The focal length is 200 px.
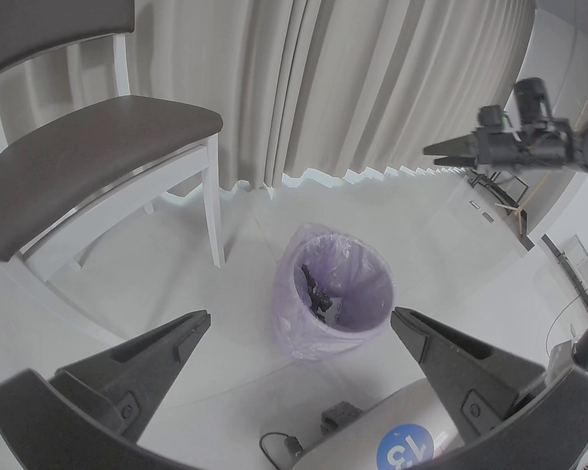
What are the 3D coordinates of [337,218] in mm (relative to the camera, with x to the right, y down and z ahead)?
(192, -70, 858)

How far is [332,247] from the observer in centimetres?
44.8

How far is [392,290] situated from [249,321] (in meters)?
0.365

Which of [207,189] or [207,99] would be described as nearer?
[207,189]

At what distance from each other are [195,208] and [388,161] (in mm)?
1167

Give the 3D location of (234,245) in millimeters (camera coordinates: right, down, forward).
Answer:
(-202, 39, 654)

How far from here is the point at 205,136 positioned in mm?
262

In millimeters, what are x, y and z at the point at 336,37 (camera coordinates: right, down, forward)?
(156, -715, 499)

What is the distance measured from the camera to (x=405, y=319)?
0.078 m

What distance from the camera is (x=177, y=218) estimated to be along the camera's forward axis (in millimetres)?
673

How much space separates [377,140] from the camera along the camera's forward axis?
0.981m

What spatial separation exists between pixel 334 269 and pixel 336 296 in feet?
0.329

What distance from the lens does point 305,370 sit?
1.474ft

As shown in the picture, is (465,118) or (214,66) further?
(465,118)

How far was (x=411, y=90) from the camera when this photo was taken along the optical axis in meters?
0.817

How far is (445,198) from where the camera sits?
1.309 meters

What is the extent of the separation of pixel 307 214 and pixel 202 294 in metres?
0.517

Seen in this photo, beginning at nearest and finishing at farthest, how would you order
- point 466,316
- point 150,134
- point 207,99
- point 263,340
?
point 150,134, point 263,340, point 207,99, point 466,316

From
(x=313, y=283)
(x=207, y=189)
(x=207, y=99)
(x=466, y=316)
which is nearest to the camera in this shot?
(x=207, y=189)

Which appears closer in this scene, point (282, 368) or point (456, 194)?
point (282, 368)

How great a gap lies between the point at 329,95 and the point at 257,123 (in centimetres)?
35.4

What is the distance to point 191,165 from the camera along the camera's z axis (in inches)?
11.38

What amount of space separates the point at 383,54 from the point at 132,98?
0.913 metres
